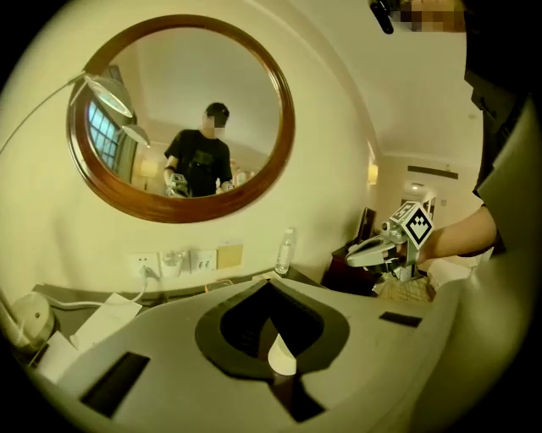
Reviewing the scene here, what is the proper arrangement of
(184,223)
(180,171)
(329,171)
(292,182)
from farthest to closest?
(329,171), (292,182), (184,223), (180,171)

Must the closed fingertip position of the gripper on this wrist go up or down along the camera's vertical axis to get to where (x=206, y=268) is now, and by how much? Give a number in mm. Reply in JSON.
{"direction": "down", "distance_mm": 136}

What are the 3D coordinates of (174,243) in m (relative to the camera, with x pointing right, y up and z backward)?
(-0.277, -0.089, -0.333)

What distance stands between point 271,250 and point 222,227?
278 millimetres

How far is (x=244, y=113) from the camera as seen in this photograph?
373 millimetres

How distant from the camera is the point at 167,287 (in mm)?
327

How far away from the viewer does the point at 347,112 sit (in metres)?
0.921

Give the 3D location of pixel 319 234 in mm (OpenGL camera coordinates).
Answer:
(386, -147, -890)

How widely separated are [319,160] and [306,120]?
0.799 ft

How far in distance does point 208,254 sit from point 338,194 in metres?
1.032

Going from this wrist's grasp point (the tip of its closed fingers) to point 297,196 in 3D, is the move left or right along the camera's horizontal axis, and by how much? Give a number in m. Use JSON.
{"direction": "right", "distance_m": 0.149}

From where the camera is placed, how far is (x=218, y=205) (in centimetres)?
37.4

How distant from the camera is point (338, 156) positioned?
882mm

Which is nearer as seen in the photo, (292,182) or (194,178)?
(194,178)

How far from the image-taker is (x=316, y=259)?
95.7 centimetres

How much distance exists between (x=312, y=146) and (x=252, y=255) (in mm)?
648

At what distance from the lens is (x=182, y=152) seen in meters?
0.296

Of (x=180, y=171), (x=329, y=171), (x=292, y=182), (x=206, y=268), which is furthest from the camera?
(x=329, y=171)

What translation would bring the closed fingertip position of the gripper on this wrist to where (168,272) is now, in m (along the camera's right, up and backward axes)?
(-0.277, -0.106, -0.171)

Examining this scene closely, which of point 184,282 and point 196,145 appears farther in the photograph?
point 184,282

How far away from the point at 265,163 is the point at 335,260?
1.113 metres

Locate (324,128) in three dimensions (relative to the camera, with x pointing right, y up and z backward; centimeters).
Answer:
(37.7, 56.0, -70.1)

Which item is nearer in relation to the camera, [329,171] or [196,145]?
[196,145]

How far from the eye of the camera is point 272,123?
1.491 ft

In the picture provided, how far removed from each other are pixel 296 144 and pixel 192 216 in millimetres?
549

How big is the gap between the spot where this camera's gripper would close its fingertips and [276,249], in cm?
51.9

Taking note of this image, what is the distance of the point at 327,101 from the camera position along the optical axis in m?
0.679
